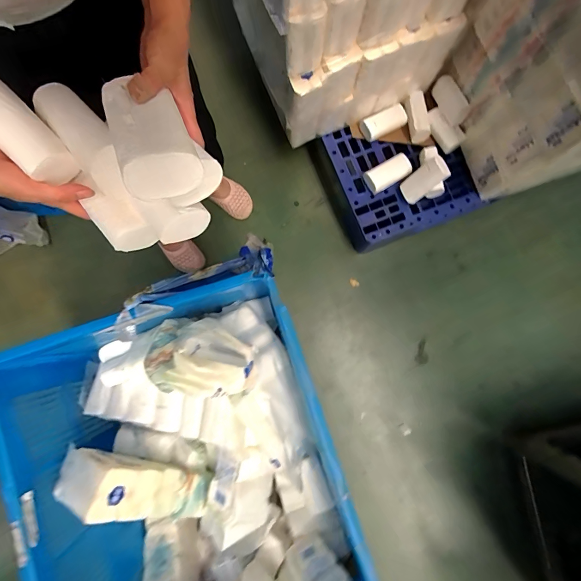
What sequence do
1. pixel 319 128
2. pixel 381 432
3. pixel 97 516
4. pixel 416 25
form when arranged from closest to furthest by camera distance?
pixel 97 516 < pixel 416 25 < pixel 319 128 < pixel 381 432

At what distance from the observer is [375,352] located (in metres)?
1.10

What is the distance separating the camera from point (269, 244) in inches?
42.87

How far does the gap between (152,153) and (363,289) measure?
912mm

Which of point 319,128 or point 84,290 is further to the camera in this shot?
point 84,290

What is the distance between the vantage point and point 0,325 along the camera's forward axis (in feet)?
3.61

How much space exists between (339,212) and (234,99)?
19.39 inches

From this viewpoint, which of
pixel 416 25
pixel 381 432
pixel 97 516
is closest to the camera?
pixel 97 516

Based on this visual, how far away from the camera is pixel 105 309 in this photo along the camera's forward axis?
110.5 cm

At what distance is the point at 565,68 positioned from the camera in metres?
0.59

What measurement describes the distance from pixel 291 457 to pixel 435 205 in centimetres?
77.5

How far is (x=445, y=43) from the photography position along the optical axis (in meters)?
0.77

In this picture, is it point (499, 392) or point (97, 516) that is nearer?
point (97, 516)

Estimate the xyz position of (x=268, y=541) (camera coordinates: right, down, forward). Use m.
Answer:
(-0.058, 0.645, 0.860)

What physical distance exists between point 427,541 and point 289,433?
66.9 cm

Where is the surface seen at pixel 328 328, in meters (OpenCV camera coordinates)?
(0.126, 0.124, 1.102)

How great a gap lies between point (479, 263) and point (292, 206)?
2.119 feet

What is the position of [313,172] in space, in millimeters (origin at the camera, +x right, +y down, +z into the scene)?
(78, -397, 1124)

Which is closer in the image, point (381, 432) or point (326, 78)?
point (326, 78)

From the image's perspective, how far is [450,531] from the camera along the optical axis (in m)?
1.02

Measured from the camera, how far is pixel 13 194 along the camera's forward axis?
13.22 inches

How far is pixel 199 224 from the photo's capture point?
402mm

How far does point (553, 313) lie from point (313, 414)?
100.5 cm
